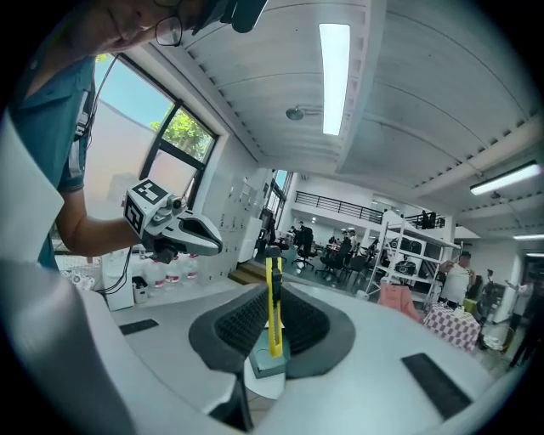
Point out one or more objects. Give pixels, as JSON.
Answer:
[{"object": "utility knife", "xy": [272, 310]}, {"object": "box", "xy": [266, 366]}]

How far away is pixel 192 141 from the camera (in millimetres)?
2265

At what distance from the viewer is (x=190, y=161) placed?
2334 millimetres

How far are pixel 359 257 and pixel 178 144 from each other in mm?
5593

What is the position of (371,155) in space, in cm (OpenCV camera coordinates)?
(225.9, -152.2, 238.7)

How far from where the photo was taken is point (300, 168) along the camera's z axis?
361.7 centimetres

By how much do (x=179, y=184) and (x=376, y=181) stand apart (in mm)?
4958

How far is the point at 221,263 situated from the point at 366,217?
6.95m

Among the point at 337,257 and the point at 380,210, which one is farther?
the point at 380,210

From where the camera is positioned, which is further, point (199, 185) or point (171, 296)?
point (199, 185)

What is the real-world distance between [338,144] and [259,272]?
376.4cm

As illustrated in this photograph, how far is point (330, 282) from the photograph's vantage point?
3.50 m

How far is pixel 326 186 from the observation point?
21.337 feet

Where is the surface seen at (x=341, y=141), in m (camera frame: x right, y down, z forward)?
(1.461, -1.713, 2.348)

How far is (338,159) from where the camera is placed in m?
2.74

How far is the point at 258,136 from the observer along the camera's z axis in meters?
3.08

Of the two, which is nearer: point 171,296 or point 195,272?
point 171,296

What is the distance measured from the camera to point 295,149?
10.695 feet
